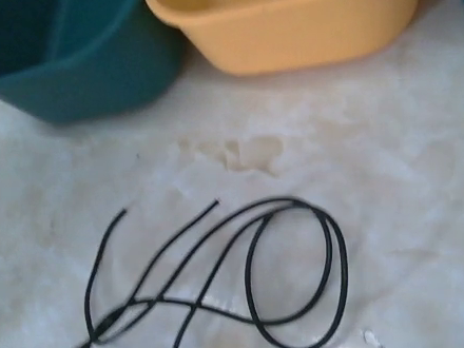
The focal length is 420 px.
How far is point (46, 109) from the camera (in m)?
0.288
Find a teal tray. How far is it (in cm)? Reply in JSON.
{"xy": [68, 44], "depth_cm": 35.1}
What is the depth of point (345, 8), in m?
0.202
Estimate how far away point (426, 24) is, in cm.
24.5
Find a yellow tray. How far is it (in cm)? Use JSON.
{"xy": [255, 20], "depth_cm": 21.1}
